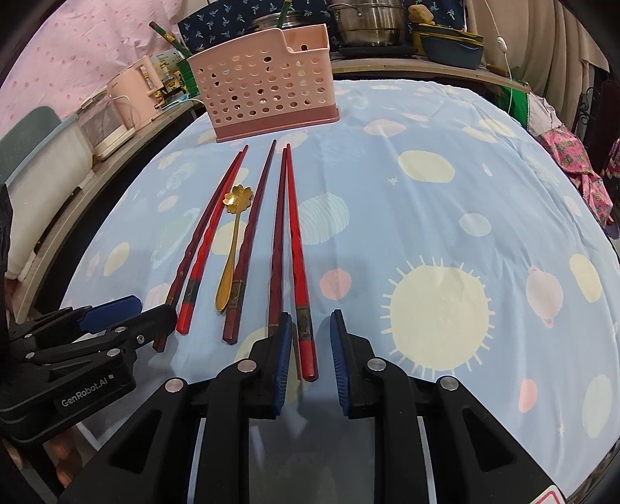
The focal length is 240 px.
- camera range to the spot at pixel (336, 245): 15.3cm
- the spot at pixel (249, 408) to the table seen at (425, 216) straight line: 15.4cm
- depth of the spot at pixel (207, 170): 25.9cm
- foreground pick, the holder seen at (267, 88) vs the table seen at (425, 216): the table
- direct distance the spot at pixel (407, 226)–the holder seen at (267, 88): 24.6cm
